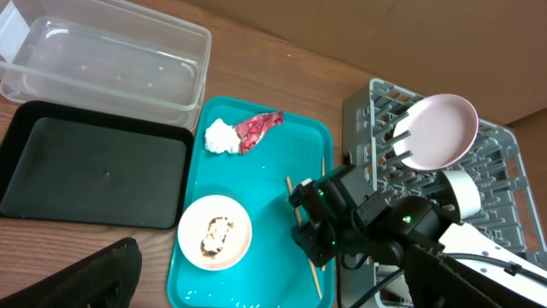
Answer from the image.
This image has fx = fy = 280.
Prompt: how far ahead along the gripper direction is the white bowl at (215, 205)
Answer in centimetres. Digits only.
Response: 32.7

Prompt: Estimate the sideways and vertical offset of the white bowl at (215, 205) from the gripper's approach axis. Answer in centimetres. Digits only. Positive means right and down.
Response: [-10.3, 22.2]

